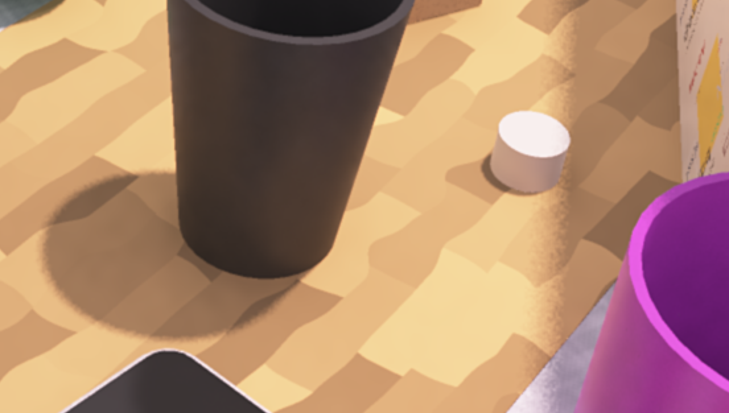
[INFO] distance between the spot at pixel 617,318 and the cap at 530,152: 5.4 inches
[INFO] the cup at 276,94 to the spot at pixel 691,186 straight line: 4.3 inches
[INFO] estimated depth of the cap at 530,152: 21.0 inches
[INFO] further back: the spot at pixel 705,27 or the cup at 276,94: the spot at pixel 705,27
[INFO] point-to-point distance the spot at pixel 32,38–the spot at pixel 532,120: 6.6 inches
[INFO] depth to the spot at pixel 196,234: 19.4 inches
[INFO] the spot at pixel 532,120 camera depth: 21.5 inches
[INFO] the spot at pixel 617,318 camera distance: 15.9 inches
